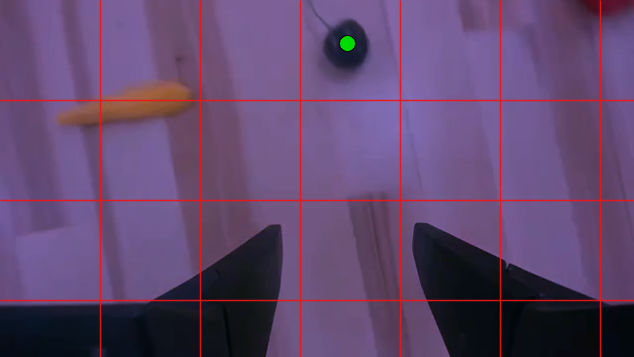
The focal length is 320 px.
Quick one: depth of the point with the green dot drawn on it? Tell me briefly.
Maybe 6.5 in.
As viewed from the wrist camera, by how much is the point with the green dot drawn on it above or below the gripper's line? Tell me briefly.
Target offset 2.5 in up.
